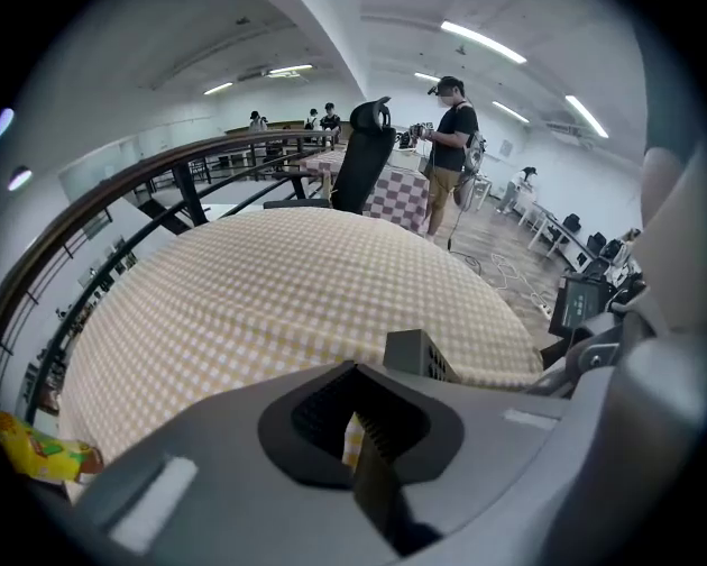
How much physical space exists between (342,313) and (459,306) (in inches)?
8.38

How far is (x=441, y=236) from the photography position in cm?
212.2

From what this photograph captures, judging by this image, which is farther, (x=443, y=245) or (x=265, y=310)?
(x=443, y=245)

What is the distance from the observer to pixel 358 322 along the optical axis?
0.234 metres

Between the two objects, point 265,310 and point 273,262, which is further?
point 273,262

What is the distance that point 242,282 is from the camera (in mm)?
256

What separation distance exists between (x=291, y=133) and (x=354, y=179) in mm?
1022

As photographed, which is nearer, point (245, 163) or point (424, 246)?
point (424, 246)

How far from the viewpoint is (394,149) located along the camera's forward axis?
1.198 m

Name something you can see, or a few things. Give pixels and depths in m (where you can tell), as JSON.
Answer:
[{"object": "black high-backed office chair", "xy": [366, 148], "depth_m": 0.649}, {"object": "beige checked cloth", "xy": [274, 290], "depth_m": 0.253}, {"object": "standing person", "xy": [453, 137]}]

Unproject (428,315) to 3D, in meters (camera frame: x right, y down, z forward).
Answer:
(0.120, 0.052, 0.258)

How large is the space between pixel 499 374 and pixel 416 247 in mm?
300

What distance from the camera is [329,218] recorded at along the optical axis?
1.356 feet

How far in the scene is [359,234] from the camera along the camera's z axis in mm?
381

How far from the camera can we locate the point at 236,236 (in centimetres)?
33.6

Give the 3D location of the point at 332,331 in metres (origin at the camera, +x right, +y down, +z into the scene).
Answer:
(-0.028, 0.065, 0.220)

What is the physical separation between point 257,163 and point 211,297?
13.406ft

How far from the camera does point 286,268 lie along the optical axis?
0.933ft
